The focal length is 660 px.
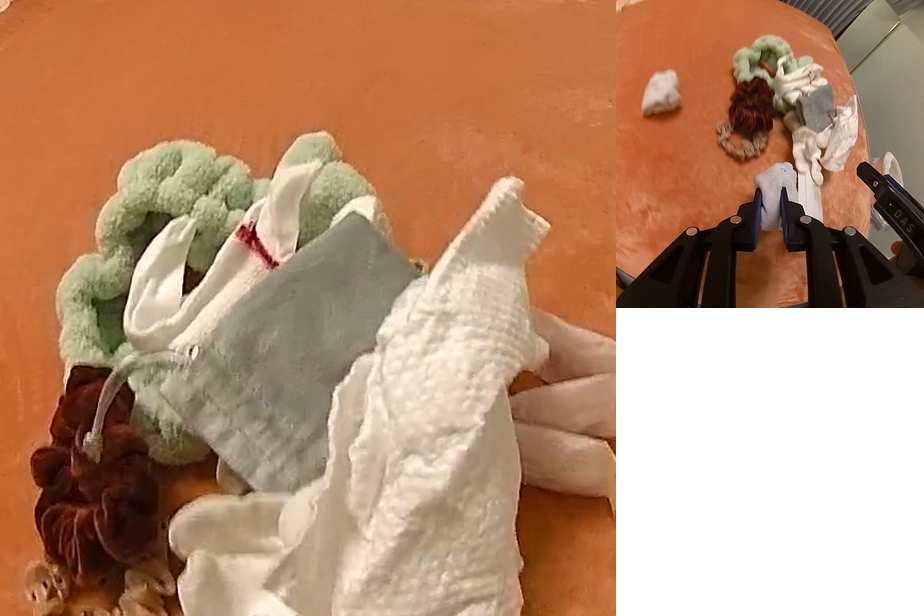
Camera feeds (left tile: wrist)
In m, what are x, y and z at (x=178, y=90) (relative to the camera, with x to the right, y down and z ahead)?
(-0.128, -0.203, 0.586)

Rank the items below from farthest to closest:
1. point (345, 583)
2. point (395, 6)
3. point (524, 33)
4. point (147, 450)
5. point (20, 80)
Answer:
point (20, 80)
point (395, 6)
point (524, 33)
point (147, 450)
point (345, 583)

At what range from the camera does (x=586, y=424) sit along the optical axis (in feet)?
0.71

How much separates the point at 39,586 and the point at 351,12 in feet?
1.91

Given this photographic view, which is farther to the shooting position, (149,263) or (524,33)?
(524,33)

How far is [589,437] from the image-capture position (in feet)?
0.72

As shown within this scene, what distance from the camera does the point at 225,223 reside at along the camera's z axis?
0.31 m

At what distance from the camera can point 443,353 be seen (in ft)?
0.56

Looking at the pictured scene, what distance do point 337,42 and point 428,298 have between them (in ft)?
1.53

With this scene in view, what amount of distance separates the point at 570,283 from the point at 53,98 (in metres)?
0.62

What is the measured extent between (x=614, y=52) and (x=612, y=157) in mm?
177

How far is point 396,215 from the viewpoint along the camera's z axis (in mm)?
364

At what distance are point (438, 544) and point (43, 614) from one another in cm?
17.3

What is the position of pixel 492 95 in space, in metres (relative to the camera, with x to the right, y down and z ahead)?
(0.122, -0.157, 0.447)

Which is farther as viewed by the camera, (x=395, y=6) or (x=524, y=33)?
(x=395, y=6)

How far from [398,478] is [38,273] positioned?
1.133 ft

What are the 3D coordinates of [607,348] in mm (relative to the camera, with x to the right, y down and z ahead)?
(107, 13, 221)

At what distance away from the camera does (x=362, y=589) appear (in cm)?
15.7

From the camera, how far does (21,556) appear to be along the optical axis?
0.27 meters

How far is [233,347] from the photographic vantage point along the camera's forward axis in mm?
219

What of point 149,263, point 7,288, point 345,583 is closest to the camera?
point 345,583

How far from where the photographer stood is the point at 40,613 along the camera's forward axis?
23.4cm

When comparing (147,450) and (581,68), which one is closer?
(147,450)
